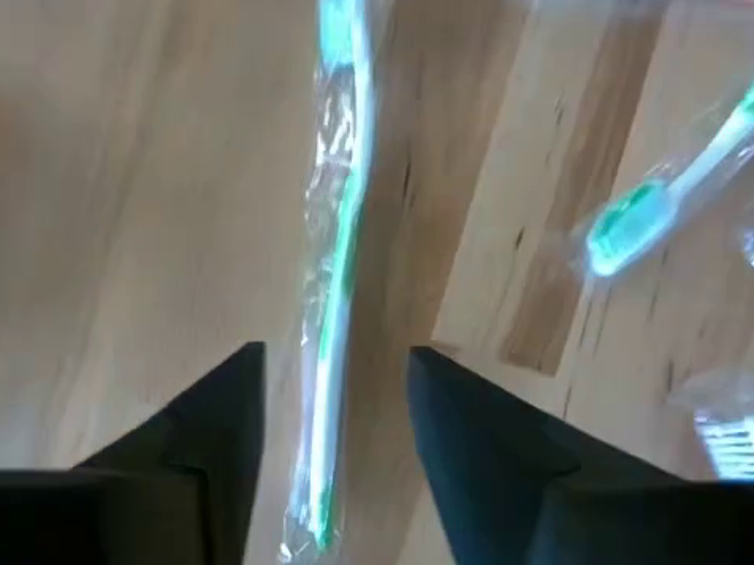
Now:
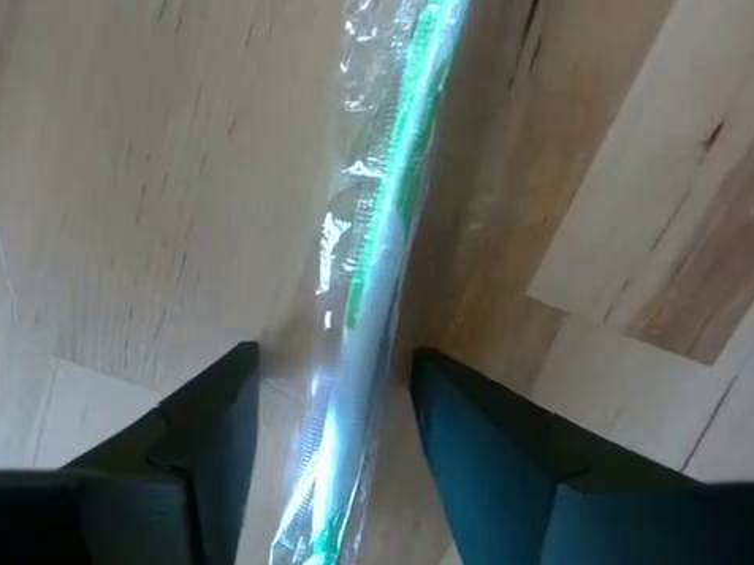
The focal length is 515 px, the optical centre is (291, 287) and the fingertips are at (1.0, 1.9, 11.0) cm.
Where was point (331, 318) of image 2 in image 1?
[311, 355]
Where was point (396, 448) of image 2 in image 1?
[361, 448]
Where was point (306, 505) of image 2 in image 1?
[306, 470]
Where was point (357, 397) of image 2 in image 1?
[331, 408]
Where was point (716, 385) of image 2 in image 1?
[560, 389]
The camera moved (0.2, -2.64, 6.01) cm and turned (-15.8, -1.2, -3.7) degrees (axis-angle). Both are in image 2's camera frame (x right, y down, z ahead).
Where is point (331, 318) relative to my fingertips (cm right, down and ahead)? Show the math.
In image 1: (311, 355)
Lens distortion: small
Corrected for the turn = (311, 355) rotated by (15.8, 1.2, 3.7) degrees = (322, 214)
Shift in y = 214 - 318 = -104 px
Pixels from centre = 214 - 287 = -73 px
Depth = (focal length * move down - pixels from centre * move ahead) / shift = (515 * (-2.64) - (-73) * 6.01) / (-104) = (-1359.6 - (-438.73)) / (-104) = -920.87 / (-104) = 8.9 cm
Right of the camera = (x - centre x) * depth / focal length = (331 - 291) * 8.9 / 515 = 0.7 cm
Down from the camera = (y - centre y) * depth / focal length = (318 - 287) * 8.9 / 515 = 0.5 cm
Offset = (right, down, depth) - fingertips = (0.7, 0.5, 8.9) - (1.0, 1.9, 11.0) = (-0.3, -1.4, -2.1) cm
Would the fingertips close on that exact spot? no
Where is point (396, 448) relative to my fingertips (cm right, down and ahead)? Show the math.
In image 1: (361, 448)
Lens distortion: small
Corrected for the turn = (361, 448) rotated by (15.8, 1.2, 3.7) degrees = (363, 306)
Shift in y = 306 - 448 = -142 px
Pixels from centre = 306 - 287 = 19 px
Depth = (focal length * move down - pixels from centre * move ahead) / shift = (515 * (-2.64) - 19 * 6.01) / (-142) = (-1359.6 - 114.19) / (-142) = -1473.79 / (-142) = 10.4 cm
Right of the camera = (x - centre x) * depth / focal length = (396 - 291) * 10.4 / 515 = 2.1 cm
Down from the camera = (y - centre y) * depth / focal length = (448 - 287) * 10.4 / 515 = 3.3 cm
Offset = (right, down, depth) - fingertips = (2.1, 3.3, 10.4) - (1.0, 1.9, 11.0) = (1.1, 1.4, -0.6) cm
Would the fingertips close on that exact spot? maybe
